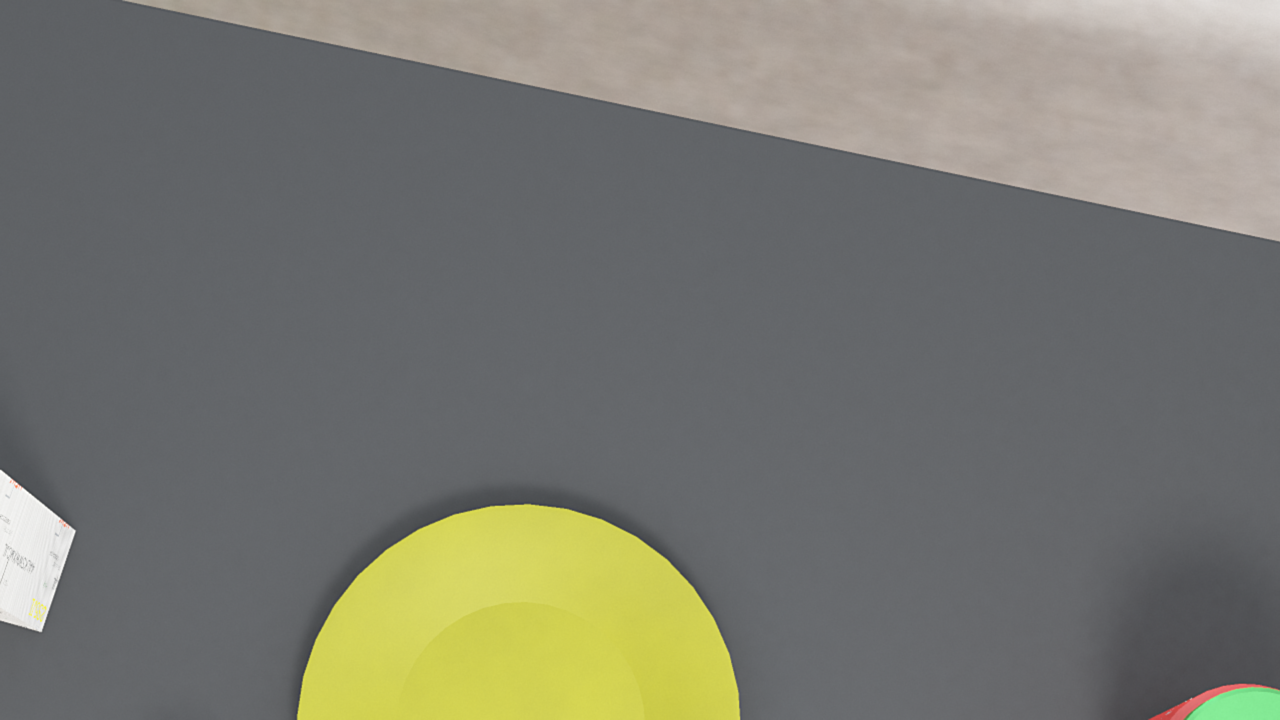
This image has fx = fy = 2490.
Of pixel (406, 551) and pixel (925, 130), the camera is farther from pixel (925, 130).
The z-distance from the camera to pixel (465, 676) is 115.4 cm.
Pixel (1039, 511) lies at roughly 117.8 cm from the camera.
